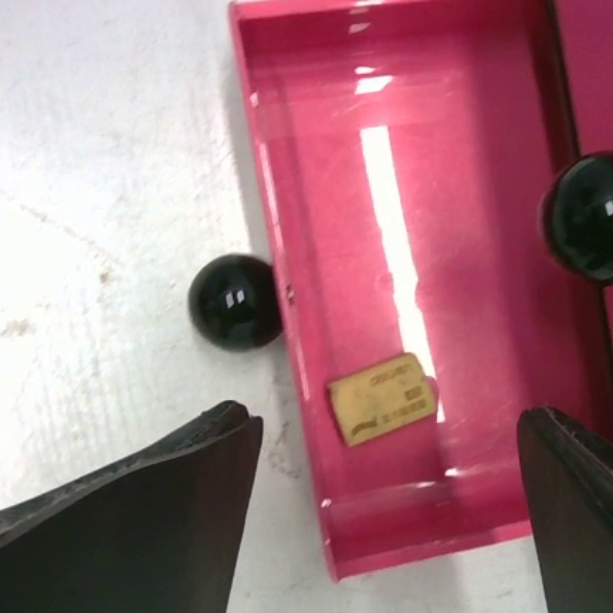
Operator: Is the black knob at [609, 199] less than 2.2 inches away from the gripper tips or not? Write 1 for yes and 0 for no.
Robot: 0
